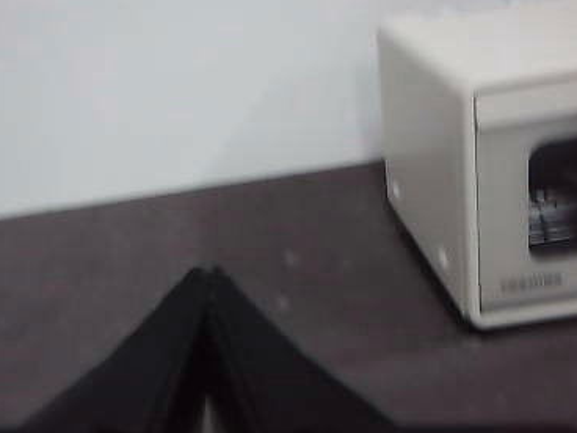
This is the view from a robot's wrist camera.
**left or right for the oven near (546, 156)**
right

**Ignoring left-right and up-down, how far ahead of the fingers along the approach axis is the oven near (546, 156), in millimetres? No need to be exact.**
313mm

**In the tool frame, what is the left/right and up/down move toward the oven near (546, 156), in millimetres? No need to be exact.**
213mm right and 90mm down

